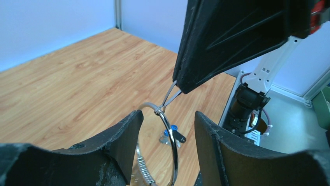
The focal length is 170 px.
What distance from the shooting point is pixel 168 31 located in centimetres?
87.1

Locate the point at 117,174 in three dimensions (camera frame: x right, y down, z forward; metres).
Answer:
(-0.026, 0.040, 0.084)

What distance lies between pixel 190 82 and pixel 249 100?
0.41 m

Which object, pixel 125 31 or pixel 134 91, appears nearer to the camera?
pixel 134 91

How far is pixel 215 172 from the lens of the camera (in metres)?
0.08

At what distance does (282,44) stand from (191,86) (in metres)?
0.07

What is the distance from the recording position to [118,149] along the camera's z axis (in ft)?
0.28

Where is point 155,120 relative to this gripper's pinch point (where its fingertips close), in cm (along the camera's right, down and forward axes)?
(-3.6, 6.0, 36.8)

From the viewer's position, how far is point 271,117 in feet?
1.98

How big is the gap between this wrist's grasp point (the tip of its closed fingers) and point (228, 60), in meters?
0.07

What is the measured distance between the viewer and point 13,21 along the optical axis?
0.55 m

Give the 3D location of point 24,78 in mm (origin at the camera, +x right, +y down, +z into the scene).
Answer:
(-479, -54, 554)

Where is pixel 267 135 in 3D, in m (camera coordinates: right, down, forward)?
(0.321, 0.134, 0.536)

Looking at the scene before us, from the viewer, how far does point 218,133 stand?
0.314 feet

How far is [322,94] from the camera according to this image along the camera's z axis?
65.7cm

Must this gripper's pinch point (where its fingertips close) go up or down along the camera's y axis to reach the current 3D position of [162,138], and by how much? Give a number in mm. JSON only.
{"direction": "down", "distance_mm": 106}

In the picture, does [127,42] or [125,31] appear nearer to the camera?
[127,42]

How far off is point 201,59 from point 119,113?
44.3 centimetres

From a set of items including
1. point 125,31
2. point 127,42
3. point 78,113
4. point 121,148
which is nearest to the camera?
point 121,148

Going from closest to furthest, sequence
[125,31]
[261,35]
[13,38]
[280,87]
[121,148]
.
[121,148] < [261,35] < [13,38] < [280,87] < [125,31]

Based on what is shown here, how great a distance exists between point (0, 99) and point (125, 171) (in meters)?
0.60

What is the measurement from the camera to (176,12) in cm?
79.3

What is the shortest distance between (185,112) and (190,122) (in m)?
0.04

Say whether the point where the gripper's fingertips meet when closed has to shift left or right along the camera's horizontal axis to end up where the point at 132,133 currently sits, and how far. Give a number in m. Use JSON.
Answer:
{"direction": "left", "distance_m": 0.023}

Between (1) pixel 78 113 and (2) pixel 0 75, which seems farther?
(2) pixel 0 75

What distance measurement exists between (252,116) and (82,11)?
0.84 meters

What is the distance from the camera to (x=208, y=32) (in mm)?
102
